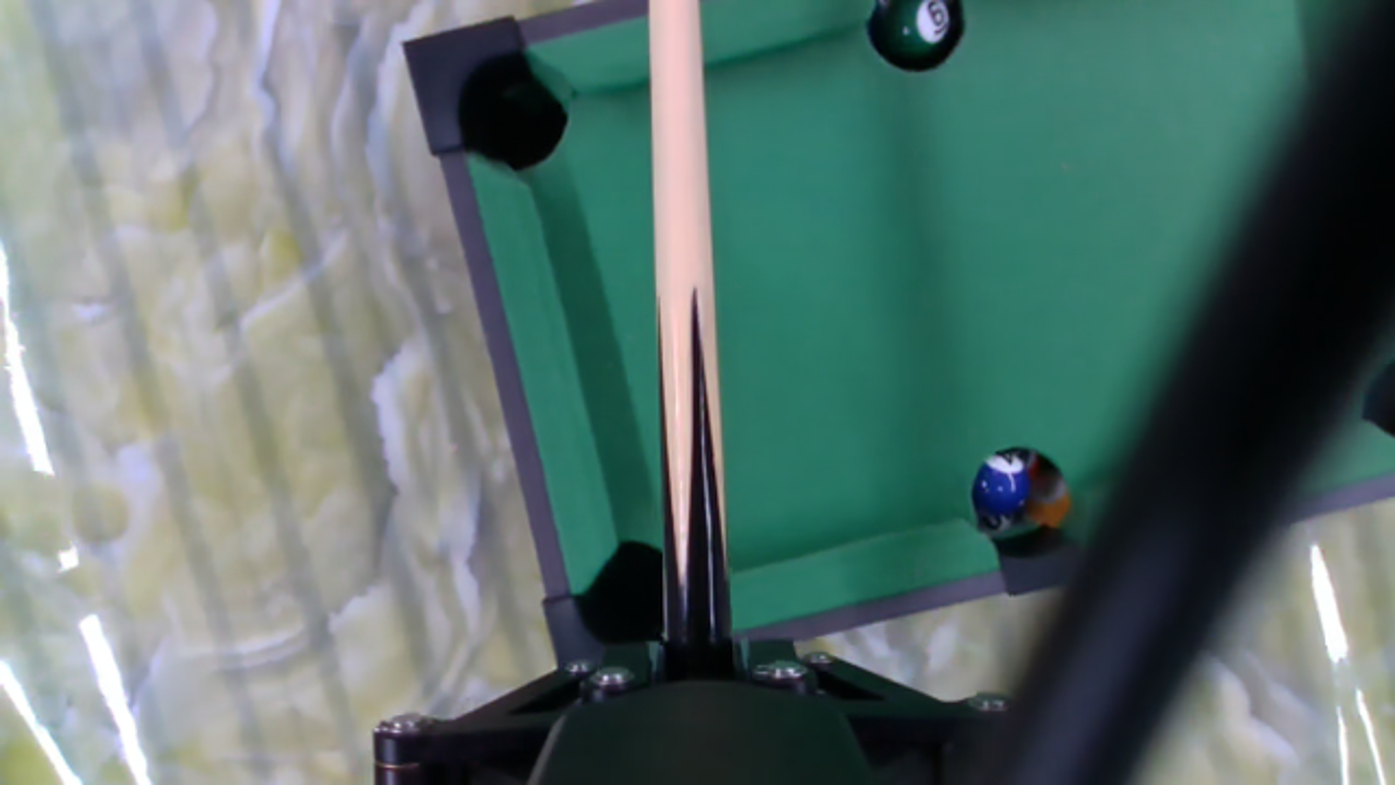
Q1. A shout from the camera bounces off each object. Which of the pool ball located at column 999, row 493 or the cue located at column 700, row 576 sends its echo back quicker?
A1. the cue

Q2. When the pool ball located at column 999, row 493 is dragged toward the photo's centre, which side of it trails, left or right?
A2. right

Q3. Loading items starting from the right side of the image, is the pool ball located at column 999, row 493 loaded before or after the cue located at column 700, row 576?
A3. before

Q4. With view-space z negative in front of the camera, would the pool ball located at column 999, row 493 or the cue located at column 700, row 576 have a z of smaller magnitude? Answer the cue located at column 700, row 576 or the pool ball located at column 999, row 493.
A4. the cue

